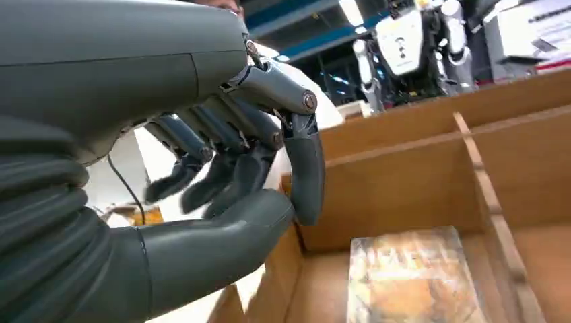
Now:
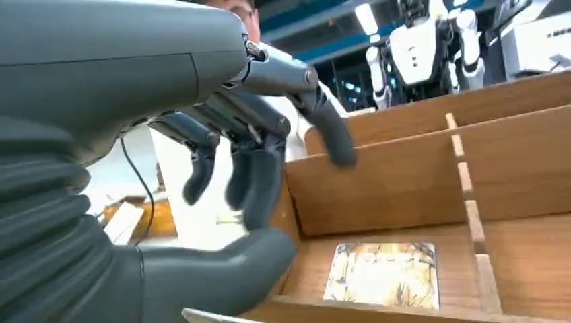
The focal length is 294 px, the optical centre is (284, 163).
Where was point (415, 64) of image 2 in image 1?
[402, 55]
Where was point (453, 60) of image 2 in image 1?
[439, 50]
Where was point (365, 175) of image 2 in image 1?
[370, 185]
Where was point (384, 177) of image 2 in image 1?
[391, 186]
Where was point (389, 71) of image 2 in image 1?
[377, 63]
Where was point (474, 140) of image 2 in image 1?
[490, 144]
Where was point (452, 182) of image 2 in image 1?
[468, 190]
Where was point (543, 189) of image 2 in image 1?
[569, 194]
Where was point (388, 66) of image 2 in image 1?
[375, 57]
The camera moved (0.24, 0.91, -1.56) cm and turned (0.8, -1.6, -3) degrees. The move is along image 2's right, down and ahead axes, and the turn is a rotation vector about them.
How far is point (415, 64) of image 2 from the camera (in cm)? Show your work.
Same point in image 1: (402, 55)
Lens distortion: small
Corrected for the turn = (402, 55) rotated by (-0.8, 1.6, 3) degrees = (416, 65)
Shift in x = 416 - 415 = 1 px, too small to triangulate
Depth ≈ 153.5 cm
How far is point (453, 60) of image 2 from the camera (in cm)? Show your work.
Same point in image 1: (439, 50)
Lens distortion: small
Corrected for the turn = (439, 50) rotated by (-0.8, 1.6, 3) degrees = (455, 62)
Shift in x = 455 - 453 = 2 px, too small to triangulate
Depth ≈ 162.1 cm
